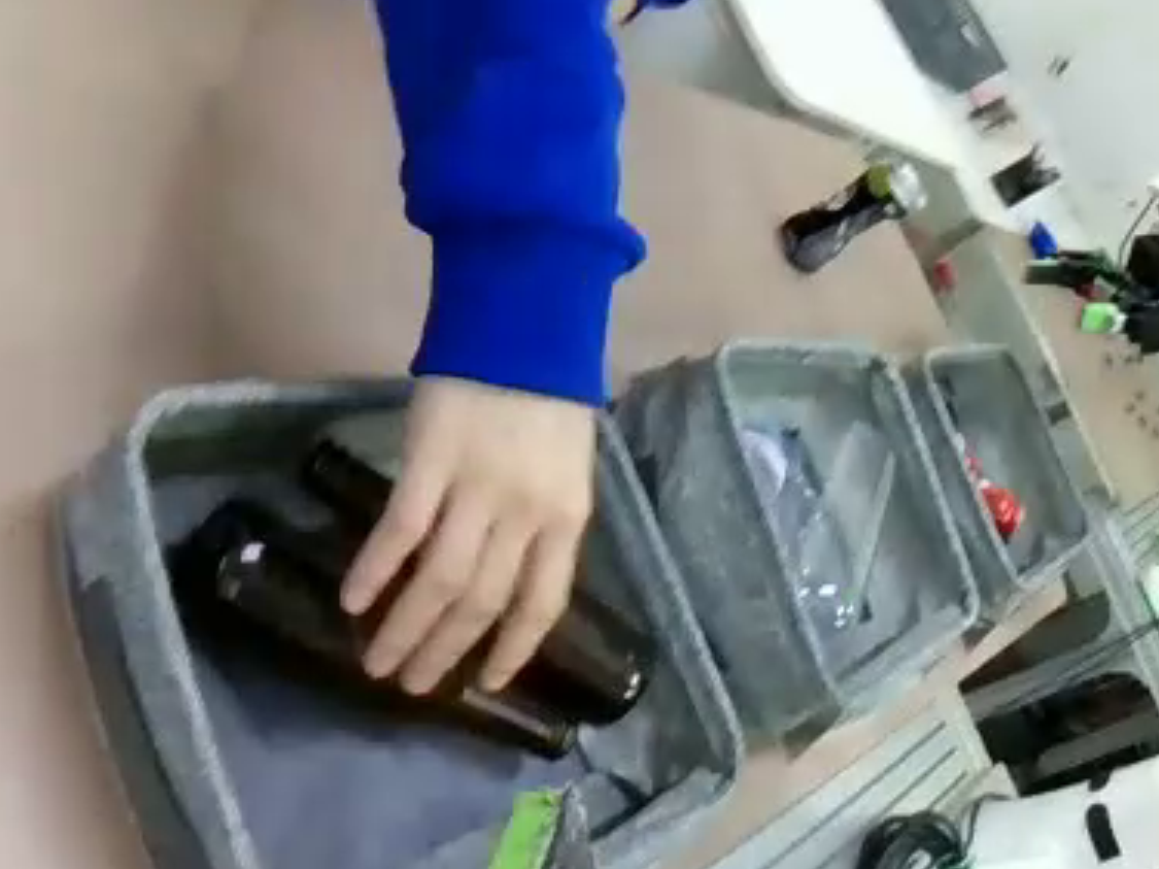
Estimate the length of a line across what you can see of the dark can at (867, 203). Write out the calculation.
True span ≈ 13.5 cm
Edges: (787, 250), (915, 176)
Apparent span = √((915 − 787)² + (250 − 176)²) = 148 px
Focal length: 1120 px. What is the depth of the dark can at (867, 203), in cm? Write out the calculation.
Distance from the camera = focal length × true span / apparent span = 1120 × 13.5 / 148 = 102.2 cm
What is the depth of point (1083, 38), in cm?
323.8
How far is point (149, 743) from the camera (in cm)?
35.7
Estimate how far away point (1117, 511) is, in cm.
202.5
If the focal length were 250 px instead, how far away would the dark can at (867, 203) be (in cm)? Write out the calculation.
Distance from the camera = focal length × true span / apparent span = 250 × 13.5 / 148 = 22.8 cm
